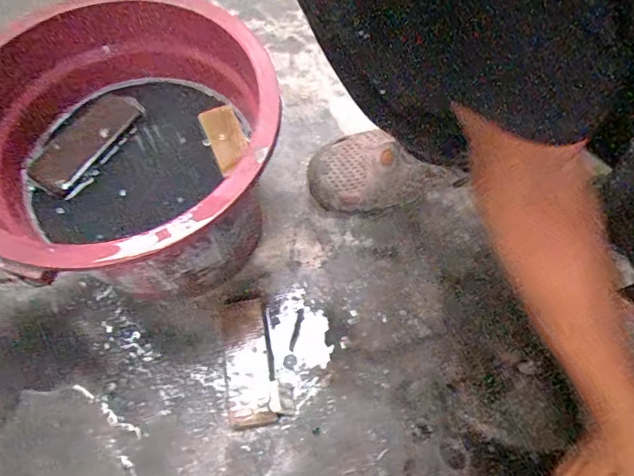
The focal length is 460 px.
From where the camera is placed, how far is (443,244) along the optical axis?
57.5 cm

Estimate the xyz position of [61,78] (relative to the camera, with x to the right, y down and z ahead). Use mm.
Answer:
(-293, -183, 529)

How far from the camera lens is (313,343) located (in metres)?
0.52

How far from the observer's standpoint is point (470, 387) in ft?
1.67

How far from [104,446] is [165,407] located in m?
0.07

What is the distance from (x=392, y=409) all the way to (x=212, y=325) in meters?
0.22

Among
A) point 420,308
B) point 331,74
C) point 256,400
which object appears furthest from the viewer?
point 331,74

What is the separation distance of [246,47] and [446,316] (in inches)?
14.26

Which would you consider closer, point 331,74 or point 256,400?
point 256,400

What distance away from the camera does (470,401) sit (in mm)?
502

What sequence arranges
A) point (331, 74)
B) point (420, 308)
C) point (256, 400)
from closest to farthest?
point (256, 400), point (420, 308), point (331, 74)

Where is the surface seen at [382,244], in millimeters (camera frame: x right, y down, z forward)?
(82, 8, 575)

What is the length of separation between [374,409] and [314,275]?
16.5cm

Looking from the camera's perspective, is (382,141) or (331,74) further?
(331,74)

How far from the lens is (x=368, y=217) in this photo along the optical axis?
23.01 inches

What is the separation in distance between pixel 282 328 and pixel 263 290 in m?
0.05

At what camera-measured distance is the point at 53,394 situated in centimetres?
50.2

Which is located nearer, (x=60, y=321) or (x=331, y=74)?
(x=60, y=321)

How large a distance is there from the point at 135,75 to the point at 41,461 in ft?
1.38

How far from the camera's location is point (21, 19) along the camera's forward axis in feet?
2.08

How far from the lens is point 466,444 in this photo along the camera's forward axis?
1.581 ft

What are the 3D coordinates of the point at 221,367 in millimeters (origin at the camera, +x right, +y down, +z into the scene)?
(-103, 140, 503)

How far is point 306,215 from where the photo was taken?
59.0 cm
